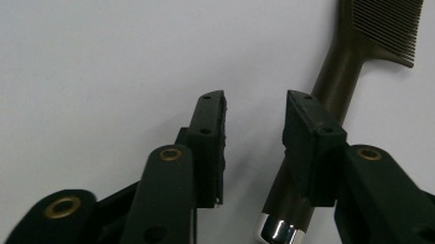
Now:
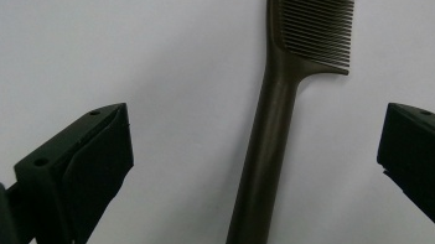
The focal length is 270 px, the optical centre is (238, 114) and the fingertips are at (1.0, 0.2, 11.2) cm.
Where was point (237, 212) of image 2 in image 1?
[282, 172]
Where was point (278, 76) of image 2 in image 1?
[347, 46]
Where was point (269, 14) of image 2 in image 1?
out of view
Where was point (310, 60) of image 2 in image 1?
[377, 43]
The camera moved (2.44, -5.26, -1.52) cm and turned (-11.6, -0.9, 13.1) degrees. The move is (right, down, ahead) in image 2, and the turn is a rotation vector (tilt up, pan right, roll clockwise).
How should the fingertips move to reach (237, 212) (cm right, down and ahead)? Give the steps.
Match in image 1: (282, 172)
Lens distortion: small
Corrected for the turn = (282, 172) rotated by (11.6, 0.9, -13.1) degrees = (291, 105)
Disparity in y = 105 - 212 = -107 px
Pixels from centre = 105 - 114 = -9 px
Depth = (focal length * move down - pixels from centre * move ahead) / disparity = (270 * (-5.26) - (-9) * (-1.52)) / (-107) = (-1420.2 - 13.68) / (-107) = -1433.88 / (-107) = 13.4 cm
Right of the camera = (x - centre x) * depth / focal length = (237 - 238) * 13.4 / 270 = 0.0 cm
Down from the camera = (y - centre y) * depth / focal length = (212 - 114) * 13.4 / 270 = 4.9 cm
From the fingertips = (right, down, depth) - fingertips = (0.0, 4.9, 13.4) - (1.0, 0.2, 11.2) = (-1.0, 4.7, 2.2) cm
Would the fingertips close on that exact spot? no
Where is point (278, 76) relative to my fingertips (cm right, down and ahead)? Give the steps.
Match in image 1: (347, 46)
Lens distortion: small
Corrected for the turn = (347, 46) rotated by (11.6, 0.9, -13.1) degrees = (335, -43)
Disparity in y = -43 - 76 = -119 px
Pixels from centre = -43 - 114 = -157 px
Depth = (focal length * move down - pixels from centre * move ahead) / disparity = (270 * (-5.26) - (-157) * (-1.52)) / (-119) = (-1420.2 - 238.64) / (-119) = -1658.84 / (-119) = 13.9 cm
Right of the camera = (x - centre x) * depth / focal length = (278 - 238) * 13.9 / 270 = 2.1 cm
Down from the camera = (y - centre y) * depth / focal length = (76 - 114) * 13.9 / 270 = -2.0 cm
From the fingertips = (right, down, depth) - fingertips = (2.1, -2.0, 13.9) - (1.0, 0.2, 11.2) = (1.1, -2.2, 2.7) cm
Would the fingertips close on that exact spot? no
